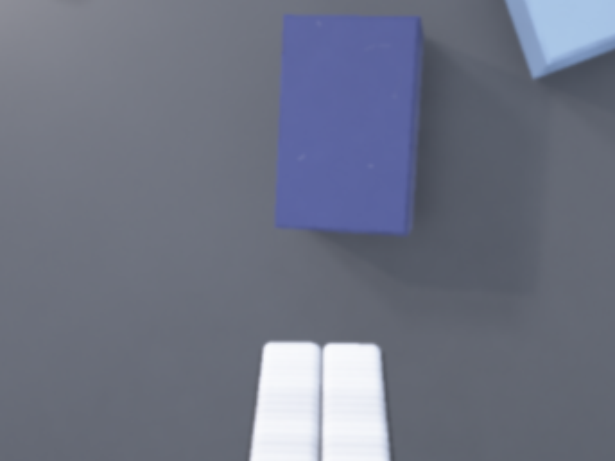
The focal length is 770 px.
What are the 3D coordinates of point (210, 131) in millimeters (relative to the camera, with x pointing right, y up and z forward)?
(-34, 35, 269)

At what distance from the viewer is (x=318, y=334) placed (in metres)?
0.268

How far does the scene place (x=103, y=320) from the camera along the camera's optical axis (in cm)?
28.2

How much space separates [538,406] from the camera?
257 mm

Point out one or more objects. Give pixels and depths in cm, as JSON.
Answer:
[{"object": "block", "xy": [348, 122], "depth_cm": 22.6}]

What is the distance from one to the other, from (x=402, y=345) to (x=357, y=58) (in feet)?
0.327

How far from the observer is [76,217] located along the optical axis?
281 millimetres

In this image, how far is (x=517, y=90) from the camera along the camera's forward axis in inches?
9.84

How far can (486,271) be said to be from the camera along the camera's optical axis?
25.6cm

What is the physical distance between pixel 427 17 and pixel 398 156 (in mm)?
58

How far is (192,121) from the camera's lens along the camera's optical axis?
270 mm

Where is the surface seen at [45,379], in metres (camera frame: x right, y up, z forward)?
(-0.099, -0.056, 0.289)

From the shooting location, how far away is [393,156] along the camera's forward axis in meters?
0.224
